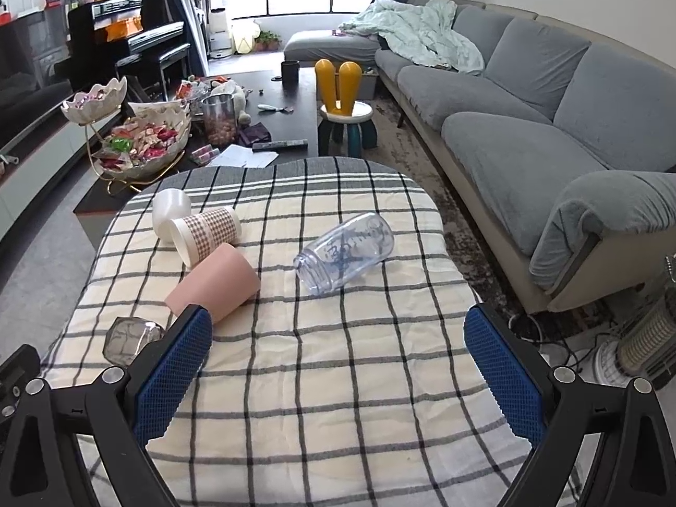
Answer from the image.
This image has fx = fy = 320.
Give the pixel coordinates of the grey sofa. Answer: (568, 130)
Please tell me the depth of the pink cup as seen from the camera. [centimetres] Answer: 34.1cm.
